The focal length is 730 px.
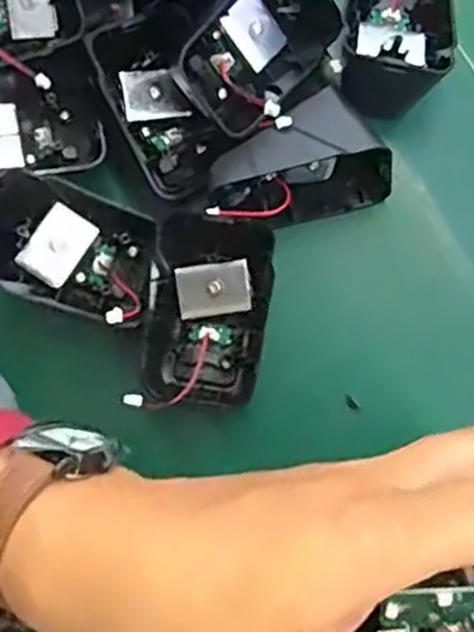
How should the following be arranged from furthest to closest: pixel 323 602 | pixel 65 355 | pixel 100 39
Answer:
pixel 65 355, pixel 100 39, pixel 323 602

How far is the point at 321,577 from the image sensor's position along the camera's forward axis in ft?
0.603

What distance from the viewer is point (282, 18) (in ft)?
0.909

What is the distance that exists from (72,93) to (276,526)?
19.5 cm

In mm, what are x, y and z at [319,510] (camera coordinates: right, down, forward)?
(21, 48, 192)

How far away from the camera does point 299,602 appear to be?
18.3cm

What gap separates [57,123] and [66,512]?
166 millimetres

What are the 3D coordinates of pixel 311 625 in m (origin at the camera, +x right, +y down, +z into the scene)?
(0.018, 0.073, 0.185)

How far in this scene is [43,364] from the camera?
0.334 m

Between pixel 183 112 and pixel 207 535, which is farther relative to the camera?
pixel 183 112

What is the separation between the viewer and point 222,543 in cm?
19.3

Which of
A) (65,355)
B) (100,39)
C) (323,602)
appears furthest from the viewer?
(65,355)

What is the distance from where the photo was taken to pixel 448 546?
0.609 feet

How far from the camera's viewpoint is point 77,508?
0.690 feet

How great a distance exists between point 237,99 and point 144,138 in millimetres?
44

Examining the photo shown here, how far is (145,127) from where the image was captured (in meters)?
0.296

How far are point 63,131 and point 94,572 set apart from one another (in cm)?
18.3

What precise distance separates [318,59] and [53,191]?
116 millimetres

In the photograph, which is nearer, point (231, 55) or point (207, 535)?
point (207, 535)

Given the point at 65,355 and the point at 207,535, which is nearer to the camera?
the point at 207,535

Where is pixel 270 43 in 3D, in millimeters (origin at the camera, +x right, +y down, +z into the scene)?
(13, -108, 281)

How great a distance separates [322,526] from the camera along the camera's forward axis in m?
0.189
